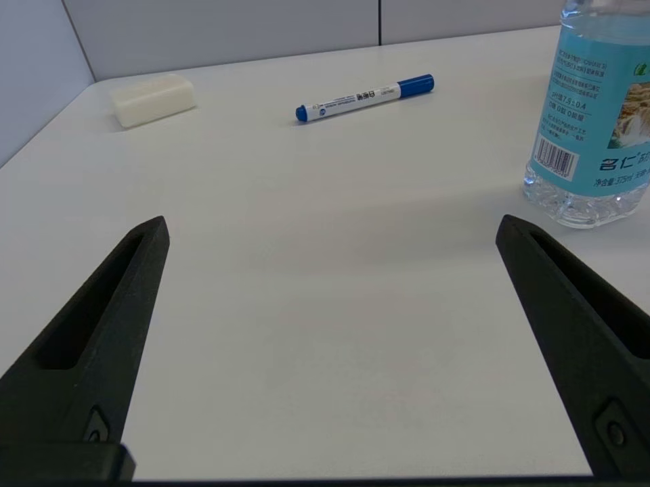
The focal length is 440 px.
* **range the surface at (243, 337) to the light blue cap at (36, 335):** light blue cap not visible
* **estimated 3D distance, the bottle at (610, 116) to the surface at (548, 437):** 15.9 cm
